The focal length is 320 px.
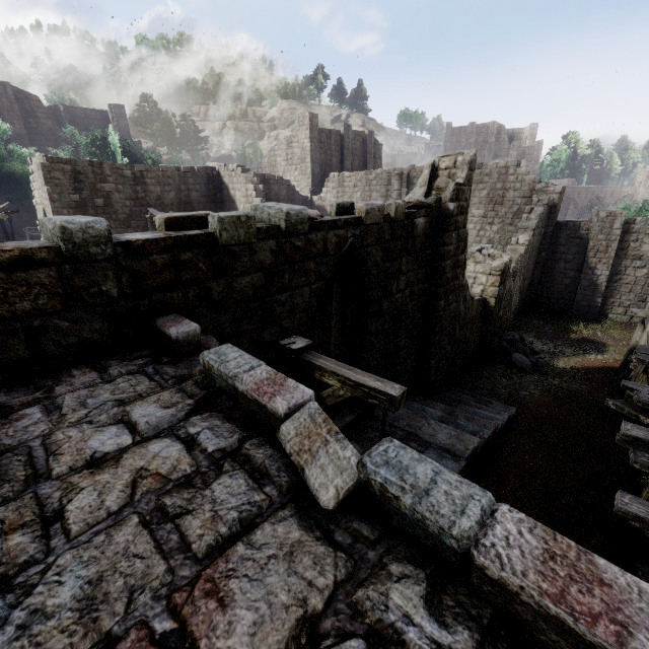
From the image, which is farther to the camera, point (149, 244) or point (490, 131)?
point (490, 131)

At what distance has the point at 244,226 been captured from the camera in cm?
392

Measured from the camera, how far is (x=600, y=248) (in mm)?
18906

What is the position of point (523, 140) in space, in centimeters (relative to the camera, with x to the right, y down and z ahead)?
(4797, -4431, 7812)

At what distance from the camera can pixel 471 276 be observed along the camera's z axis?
44.1ft

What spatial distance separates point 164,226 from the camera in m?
3.79

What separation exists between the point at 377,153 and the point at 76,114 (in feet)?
122

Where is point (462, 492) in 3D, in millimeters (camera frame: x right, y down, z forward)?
(588, 713, 1378)

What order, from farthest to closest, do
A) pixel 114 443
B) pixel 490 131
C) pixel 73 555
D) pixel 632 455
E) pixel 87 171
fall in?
pixel 490 131 → pixel 87 171 → pixel 632 455 → pixel 114 443 → pixel 73 555

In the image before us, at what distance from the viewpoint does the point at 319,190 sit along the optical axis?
102 feet

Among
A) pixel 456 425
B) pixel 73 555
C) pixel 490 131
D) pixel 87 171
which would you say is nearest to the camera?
pixel 73 555

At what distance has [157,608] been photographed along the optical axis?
4.02ft

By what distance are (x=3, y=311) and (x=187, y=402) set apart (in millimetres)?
1686

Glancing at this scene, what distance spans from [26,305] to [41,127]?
43112mm

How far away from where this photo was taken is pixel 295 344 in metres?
3.72

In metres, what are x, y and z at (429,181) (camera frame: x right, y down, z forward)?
(2.91, -3.97, 8.98)

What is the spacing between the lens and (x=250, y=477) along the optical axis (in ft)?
5.90

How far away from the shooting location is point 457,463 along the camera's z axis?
21.4 ft

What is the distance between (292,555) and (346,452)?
0.49m

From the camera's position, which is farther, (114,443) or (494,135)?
(494,135)

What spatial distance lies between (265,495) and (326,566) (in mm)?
471

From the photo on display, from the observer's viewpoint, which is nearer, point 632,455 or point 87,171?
point 632,455

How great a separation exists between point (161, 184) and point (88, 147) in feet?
46.0
